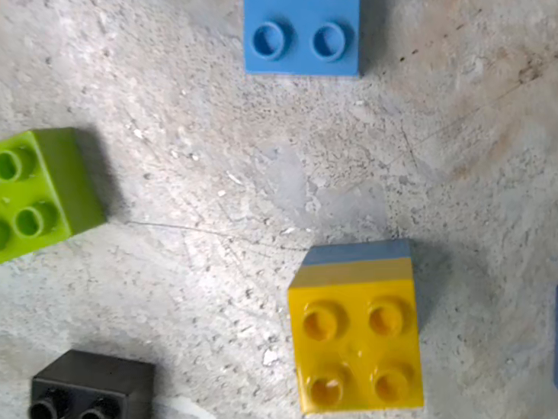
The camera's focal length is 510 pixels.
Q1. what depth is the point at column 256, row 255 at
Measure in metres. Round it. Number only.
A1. 0.17

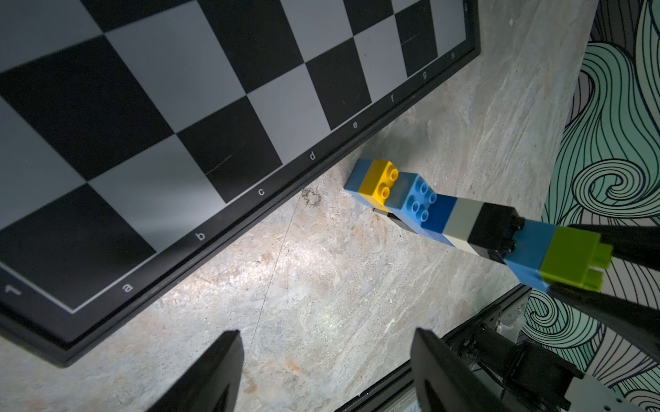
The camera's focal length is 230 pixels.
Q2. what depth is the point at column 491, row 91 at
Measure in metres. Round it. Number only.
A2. 0.31

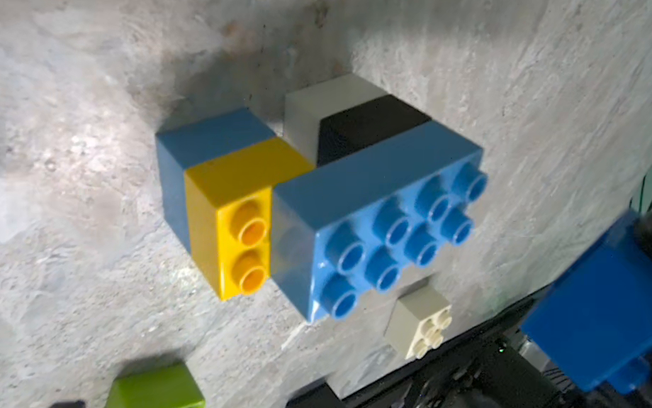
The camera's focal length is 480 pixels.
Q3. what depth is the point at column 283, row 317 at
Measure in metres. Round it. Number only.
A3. 0.23

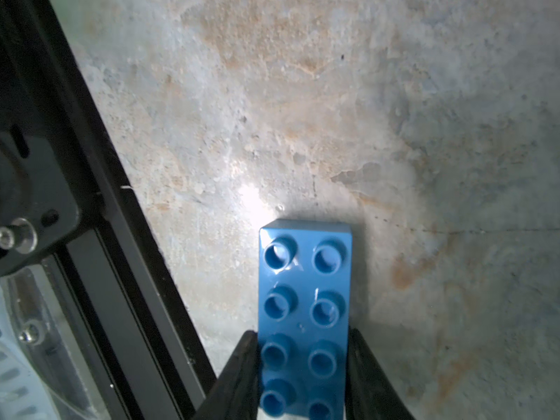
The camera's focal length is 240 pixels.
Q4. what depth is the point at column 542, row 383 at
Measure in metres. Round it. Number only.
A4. 0.08

